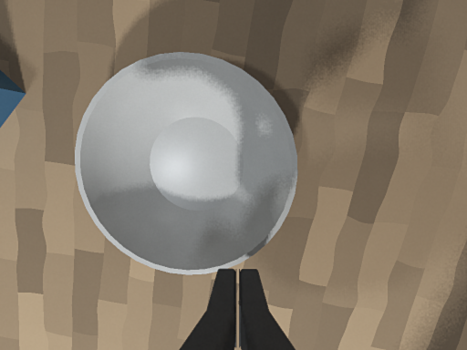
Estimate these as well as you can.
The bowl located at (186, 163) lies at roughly 150 millimetres from the camera.
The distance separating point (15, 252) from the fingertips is 181 millimetres.
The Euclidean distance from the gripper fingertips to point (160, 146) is 99 millimetres.
